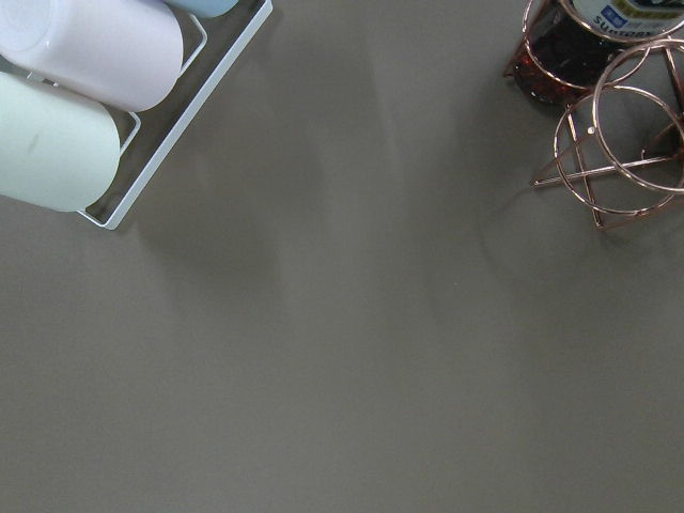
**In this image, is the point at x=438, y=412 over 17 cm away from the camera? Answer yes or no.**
yes

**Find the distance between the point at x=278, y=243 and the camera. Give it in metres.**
0.392

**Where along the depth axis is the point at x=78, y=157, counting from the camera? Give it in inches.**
11.3

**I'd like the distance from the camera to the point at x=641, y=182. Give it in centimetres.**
26.2

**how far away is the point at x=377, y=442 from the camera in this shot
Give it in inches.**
14.6

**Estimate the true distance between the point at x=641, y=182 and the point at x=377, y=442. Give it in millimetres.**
246

